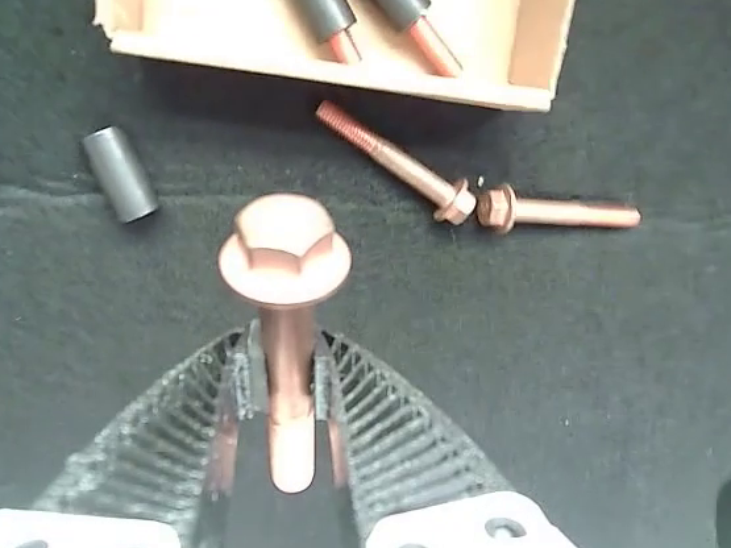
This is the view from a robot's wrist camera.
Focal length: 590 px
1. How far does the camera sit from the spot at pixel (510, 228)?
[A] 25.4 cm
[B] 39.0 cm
[A]
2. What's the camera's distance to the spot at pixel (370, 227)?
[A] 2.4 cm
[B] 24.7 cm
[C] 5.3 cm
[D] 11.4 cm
[B]
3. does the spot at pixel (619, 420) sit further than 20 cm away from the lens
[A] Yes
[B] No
[A]
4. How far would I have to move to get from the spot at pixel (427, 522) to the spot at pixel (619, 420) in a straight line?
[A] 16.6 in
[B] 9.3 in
[B]
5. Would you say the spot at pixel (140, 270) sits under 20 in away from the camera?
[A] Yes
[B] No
[A]
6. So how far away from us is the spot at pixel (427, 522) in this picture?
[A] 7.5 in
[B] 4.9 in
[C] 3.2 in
[C]
